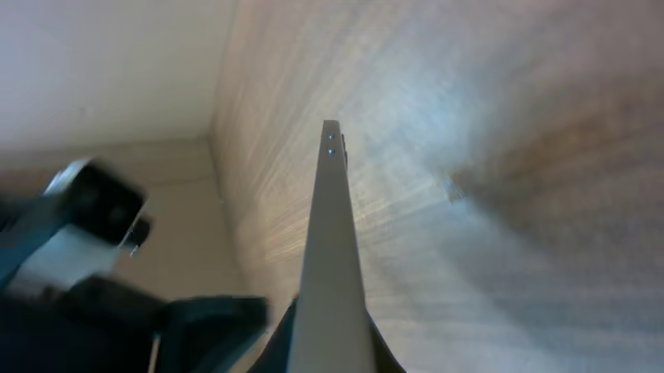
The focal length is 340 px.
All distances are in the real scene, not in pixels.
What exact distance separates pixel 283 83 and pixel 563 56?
313 millimetres

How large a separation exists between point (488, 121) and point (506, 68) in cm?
2.7

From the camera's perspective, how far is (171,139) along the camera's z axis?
870 mm

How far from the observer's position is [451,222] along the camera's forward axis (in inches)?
8.26

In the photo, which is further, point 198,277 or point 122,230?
point 198,277

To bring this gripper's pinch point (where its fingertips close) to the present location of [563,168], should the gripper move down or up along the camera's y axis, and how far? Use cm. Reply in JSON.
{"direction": "up", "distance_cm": 4.3}

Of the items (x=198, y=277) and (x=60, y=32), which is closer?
(x=60, y=32)

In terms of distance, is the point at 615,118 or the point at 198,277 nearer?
the point at 615,118

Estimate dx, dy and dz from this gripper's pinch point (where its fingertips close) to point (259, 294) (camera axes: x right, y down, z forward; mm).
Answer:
(-140, 187, 590)

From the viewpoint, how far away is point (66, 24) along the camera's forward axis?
0.46m

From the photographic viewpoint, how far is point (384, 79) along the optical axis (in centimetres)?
24.4

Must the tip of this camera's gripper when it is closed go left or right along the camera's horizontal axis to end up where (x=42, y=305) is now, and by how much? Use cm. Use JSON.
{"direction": "left", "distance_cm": 13.7}

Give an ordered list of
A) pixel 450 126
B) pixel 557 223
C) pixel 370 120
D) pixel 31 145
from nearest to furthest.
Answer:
pixel 557 223 < pixel 450 126 < pixel 370 120 < pixel 31 145

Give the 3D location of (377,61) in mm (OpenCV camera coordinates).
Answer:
(36, -92, 248)

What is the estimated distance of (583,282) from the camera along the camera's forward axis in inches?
5.82

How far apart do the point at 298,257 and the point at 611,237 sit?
1.195 feet

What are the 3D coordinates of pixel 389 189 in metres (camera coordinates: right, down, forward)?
(0.047, 0.002, 0.259)

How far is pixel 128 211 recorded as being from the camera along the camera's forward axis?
8.21 inches

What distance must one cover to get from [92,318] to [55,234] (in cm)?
5.2

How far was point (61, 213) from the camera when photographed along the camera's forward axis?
18.3 centimetres

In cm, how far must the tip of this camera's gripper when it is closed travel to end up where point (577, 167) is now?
12.5

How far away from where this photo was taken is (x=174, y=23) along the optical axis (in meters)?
0.51

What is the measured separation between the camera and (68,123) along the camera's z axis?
2.226ft

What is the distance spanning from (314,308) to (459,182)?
0.16 m

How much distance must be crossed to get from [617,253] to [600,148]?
43 mm

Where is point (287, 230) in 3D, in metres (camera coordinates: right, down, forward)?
(-0.057, 0.063, 0.473)

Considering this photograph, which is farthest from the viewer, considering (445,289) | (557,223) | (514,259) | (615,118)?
(445,289)
